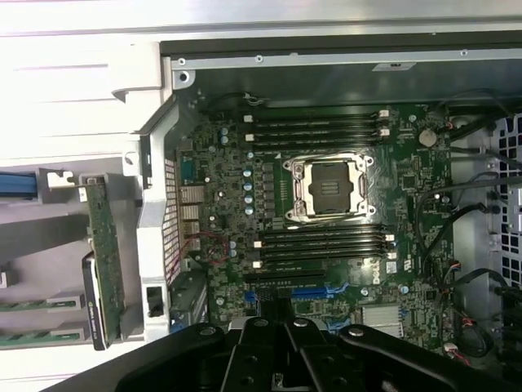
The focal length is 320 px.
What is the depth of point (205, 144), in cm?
35.7
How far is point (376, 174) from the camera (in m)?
0.363
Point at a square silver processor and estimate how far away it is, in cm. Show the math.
Position in the image: (330, 184)
Opposite edges: (293, 190), (366, 184)
Apparent size = √((366 - 293)² + (190 - 184)²) = 73 px
Real size ≈ 8.3 cm
Depth = focal length · real size / apparent size = 320 · 8.3 / 73 = 36.4 cm
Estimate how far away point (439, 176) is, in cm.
36.6
